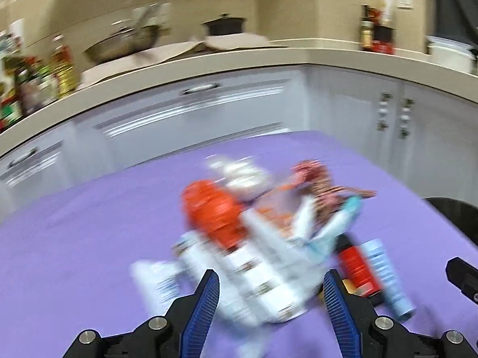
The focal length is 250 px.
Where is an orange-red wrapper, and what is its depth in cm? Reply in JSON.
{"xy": [215, 216], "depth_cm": 22.2}
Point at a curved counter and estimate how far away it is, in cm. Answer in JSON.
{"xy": [312, 55], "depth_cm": 74.6}
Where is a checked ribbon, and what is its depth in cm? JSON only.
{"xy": [320, 184], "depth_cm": 27.0}
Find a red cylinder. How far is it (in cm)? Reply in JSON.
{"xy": [356, 266], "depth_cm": 18.8}
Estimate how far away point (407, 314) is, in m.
0.16
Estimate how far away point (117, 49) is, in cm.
58.5
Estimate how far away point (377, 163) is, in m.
0.74
